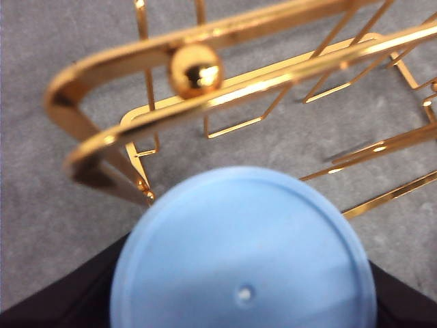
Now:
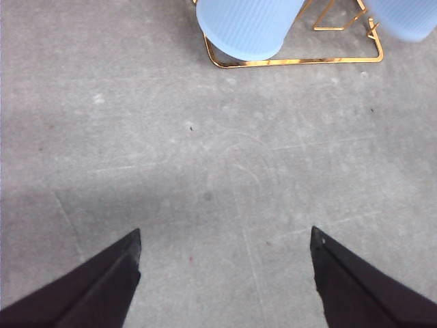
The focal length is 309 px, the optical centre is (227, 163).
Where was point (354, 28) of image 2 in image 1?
[401, 123]
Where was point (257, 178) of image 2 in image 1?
out of view
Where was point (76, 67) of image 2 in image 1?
out of view
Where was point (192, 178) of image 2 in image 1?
out of view
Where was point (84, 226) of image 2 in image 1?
out of view
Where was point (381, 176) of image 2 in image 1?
out of view
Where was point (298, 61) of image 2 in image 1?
hidden
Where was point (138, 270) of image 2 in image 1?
on the gripper
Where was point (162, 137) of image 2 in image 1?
out of view
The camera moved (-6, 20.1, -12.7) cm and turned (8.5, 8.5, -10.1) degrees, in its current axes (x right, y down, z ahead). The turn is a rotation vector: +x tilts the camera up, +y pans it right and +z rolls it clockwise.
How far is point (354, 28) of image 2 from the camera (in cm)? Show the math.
Match in image 1: (401, 123)
Lens distortion: small
Corrected for the turn = (401, 123) rotated by (-8.5, -8.5, 10.1) degrees = (345, 195)
Disparity in y = 195 − 28 = 167 px
Pixels from centre = 195 − 163 = 32 px
Depth = (focal length × move down − pixels from centre × move ahead) ÷ disparity = (309 × 20.1 − 32 × (-12.7)) ÷ 167 = (6210.9 − (-406.4)) ÷ 167 = 6617.3 ÷ 167 = 39.6 cm
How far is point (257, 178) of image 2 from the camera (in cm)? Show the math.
Match in image 1: out of view, so can't triangulate
Estimated depth ≈ 28.9 cm
